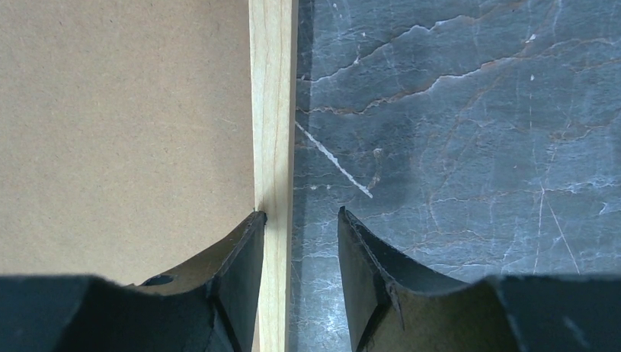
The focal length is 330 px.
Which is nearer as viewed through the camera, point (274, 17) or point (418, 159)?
point (274, 17)

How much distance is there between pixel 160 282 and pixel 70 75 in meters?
0.120

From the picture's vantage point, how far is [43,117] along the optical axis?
150 millimetres

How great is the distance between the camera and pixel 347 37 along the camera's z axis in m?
0.129

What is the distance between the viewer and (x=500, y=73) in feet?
0.422

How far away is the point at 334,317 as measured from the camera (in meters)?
0.198

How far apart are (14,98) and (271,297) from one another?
157 mm

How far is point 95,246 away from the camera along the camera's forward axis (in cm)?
18.3

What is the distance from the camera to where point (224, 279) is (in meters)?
0.073

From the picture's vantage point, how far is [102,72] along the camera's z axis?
0.453ft

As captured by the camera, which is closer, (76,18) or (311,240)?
(76,18)

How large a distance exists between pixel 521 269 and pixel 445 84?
10.5 centimetres

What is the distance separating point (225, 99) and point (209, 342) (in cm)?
10.1

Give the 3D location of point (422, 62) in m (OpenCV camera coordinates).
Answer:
(0.044, -0.044, 0.130)

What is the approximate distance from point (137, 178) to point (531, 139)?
0.179 m

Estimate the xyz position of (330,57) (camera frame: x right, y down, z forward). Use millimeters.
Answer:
(8, -47, 133)

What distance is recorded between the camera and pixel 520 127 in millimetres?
137

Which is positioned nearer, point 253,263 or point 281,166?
point 253,263

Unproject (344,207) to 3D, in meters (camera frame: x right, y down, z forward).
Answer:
(0.015, 0.014, 0.148)

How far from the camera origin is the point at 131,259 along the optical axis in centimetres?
18.5

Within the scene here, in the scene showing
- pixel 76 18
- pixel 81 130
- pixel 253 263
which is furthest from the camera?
pixel 81 130

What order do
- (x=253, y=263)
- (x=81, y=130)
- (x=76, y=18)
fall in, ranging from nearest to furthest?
(x=253, y=263)
(x=76, y=18)
(x=81, y=130)

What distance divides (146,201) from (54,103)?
0.060 metres
